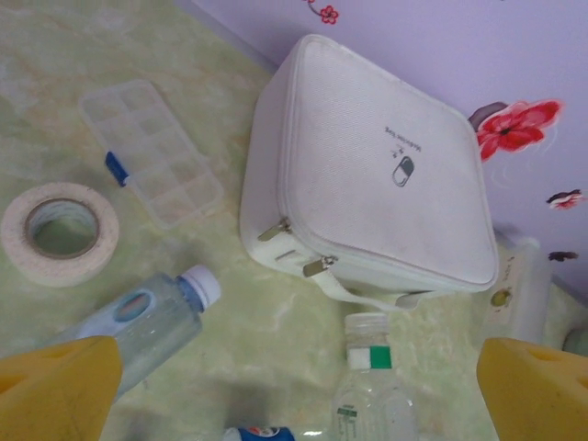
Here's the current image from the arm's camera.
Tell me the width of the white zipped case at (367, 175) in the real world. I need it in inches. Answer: It measures about 11.0 inches.
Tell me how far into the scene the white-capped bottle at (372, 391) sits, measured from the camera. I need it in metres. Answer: Its depth is about 0.298 metres.
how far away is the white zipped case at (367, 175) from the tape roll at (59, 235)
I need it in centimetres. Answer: My estimate is 24.9 centimetres.
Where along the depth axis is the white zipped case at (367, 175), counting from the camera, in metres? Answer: Around 0.317 metres.
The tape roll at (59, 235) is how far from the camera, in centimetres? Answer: About 26.4 centimetres.
